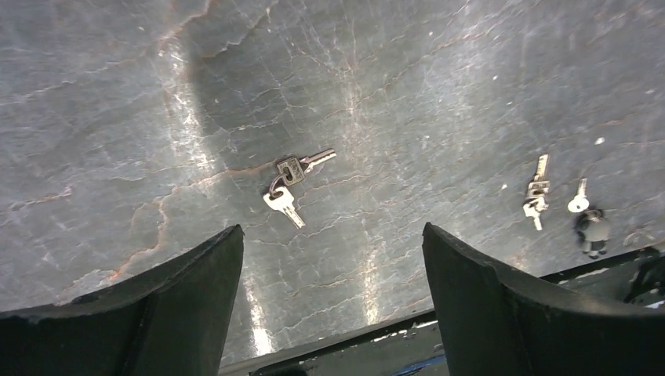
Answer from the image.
1. What is the forward (approach-axis) distance from the jaw tips to the silver key seen at (280,203)? I need it in metres.
0.066 meters
2. What's the horizontal offset of the silver key seen at (280,203) from the tool tip in this view? I need it in metres.
0.039 meters to the left
